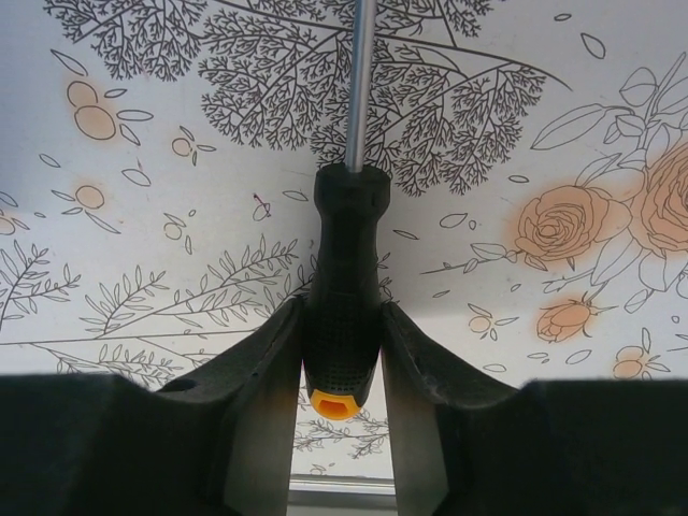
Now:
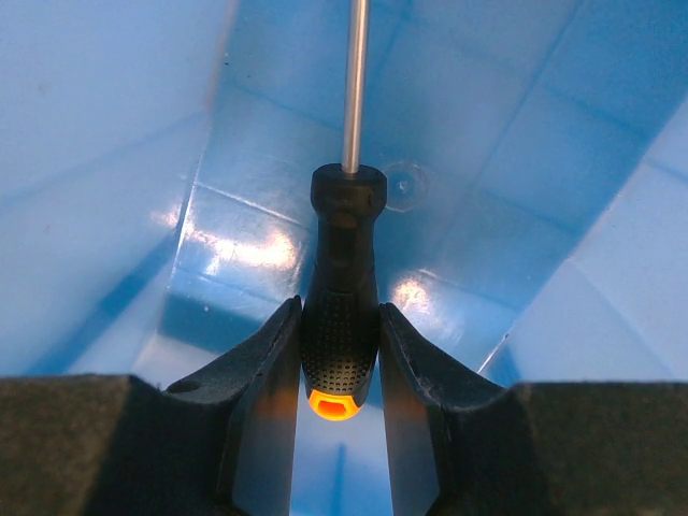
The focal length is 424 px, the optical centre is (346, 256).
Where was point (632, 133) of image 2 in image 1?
out of view
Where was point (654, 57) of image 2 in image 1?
out of view
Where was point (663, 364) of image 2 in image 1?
out of view
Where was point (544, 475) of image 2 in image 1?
on the gripper
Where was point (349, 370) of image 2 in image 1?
moved
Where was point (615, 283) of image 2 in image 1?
out of view
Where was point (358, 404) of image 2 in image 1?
moved
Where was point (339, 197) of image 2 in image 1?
moved
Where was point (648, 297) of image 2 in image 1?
out of view
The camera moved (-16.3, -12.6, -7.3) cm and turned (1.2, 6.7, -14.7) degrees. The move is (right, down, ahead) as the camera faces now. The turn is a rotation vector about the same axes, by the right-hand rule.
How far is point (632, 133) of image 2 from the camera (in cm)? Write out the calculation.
Same point in image 1: out of view, so can't triangulate
Estimated depth ≈ 12.6 cm
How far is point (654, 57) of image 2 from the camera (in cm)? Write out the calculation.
Same point in image 1: out of view, so can't triangulate
Estimated depth ≈ 11.7 cm
